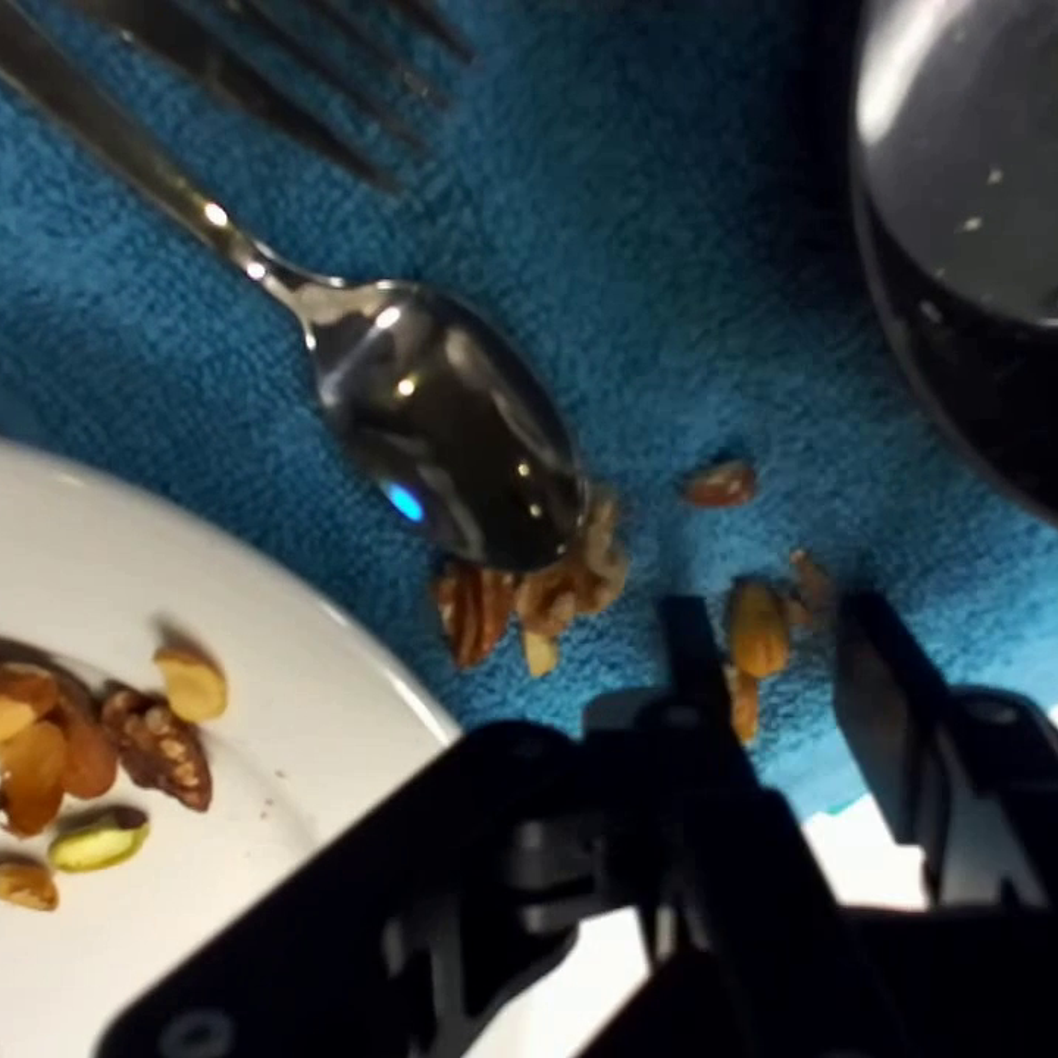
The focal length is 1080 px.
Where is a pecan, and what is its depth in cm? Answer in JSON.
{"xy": [156, 739], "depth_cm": 16.8}
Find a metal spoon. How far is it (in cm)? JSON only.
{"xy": [443, 420], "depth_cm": 15.5}
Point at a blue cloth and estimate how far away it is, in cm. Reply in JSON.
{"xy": [619, 207], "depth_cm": 14.6}
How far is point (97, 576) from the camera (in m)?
0.153
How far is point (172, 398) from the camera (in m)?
0.156
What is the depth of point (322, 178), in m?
0.142
